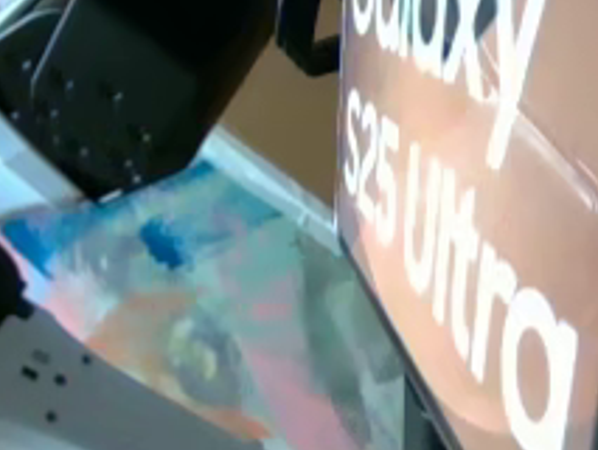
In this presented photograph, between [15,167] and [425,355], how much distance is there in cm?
22.2

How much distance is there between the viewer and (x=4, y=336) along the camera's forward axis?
440 mm

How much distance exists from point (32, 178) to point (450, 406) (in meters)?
0.227

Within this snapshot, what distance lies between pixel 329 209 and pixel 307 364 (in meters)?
0.213

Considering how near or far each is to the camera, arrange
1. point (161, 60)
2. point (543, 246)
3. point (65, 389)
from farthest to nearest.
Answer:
point (65, 389) → point (161, 60) → point (543, 246)

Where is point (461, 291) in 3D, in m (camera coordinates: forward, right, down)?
(0.065, 0.012, 0.005)

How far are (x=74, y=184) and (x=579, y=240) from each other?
233 mm

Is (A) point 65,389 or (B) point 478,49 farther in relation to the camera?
(A) point 65,389

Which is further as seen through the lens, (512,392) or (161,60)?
(161,60)

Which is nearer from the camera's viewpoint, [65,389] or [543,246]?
[543,246]

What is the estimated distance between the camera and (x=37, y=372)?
1.462 feet

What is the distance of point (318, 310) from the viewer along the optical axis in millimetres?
1110

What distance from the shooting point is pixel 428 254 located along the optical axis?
73 millimetres

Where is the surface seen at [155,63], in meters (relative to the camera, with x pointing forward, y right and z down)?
(0.231, -0.034, -0.039)

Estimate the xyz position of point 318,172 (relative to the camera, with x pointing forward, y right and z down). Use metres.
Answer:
(1.034, 0.025, -0.057)

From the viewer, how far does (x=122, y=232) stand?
1093mm

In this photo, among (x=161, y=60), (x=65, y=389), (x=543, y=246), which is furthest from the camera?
(x=65, y=389)

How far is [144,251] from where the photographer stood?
1.101 metres

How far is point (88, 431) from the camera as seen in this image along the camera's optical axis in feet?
1.477

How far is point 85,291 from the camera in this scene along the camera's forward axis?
112.9cm

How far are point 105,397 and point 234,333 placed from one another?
67.8 cm

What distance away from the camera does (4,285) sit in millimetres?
444

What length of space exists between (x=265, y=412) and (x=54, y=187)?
938mm
